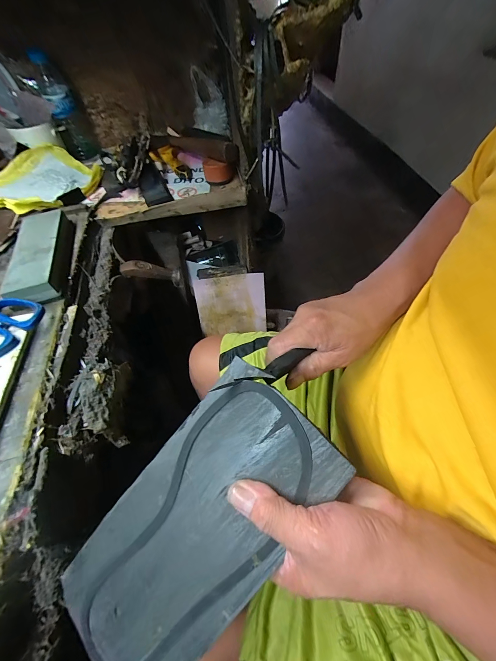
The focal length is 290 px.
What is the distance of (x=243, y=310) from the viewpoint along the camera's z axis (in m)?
0.777

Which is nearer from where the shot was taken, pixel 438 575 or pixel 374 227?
pixel 438 575

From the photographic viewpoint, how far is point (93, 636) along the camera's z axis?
23.1 centimetres

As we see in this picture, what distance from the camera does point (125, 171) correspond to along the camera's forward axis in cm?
52.8

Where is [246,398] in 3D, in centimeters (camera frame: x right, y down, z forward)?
(-0.1, 5.5, 23.6)

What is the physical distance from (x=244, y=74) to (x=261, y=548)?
569 mm

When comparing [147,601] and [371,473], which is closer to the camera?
[147,601]

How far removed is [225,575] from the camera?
215 mm

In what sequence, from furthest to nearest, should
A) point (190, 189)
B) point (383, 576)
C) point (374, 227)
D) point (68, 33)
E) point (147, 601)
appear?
point (374, 227) → point (68, 33) → point (190, 189) → point (147, 601) → point (383, 576)

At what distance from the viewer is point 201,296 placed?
0.751 metres

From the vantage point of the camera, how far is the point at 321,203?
74.97 inches

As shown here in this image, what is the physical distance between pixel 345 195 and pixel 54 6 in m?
1.763

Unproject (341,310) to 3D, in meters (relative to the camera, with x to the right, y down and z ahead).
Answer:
(0.091, -0.020, 0.288)

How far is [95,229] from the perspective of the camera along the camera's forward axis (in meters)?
0.521

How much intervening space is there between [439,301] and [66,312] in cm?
42.1

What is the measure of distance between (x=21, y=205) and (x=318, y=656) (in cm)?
71.7

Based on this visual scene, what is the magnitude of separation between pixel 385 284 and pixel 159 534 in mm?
316

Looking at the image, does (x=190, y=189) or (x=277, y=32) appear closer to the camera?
(x=277, y=32)

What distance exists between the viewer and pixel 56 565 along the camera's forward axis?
25.1cm

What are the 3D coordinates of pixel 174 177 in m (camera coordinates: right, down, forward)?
(-0.151, -0.312, 0.600)

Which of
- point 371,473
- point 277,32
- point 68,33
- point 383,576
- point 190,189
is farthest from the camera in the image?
point 68,33

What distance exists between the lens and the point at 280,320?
0.923 m

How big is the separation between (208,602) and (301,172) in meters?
1.991
